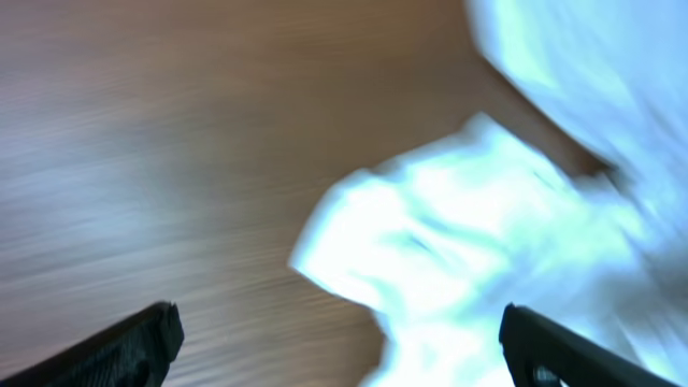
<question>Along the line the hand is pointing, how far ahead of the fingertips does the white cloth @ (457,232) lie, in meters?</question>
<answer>0.119 m</answer>
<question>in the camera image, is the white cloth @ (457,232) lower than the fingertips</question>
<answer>no</answer>
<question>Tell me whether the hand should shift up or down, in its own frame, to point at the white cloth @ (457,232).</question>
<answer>down</answer>
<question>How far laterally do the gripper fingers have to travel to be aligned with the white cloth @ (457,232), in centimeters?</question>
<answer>7.3 cm to the right</answer>
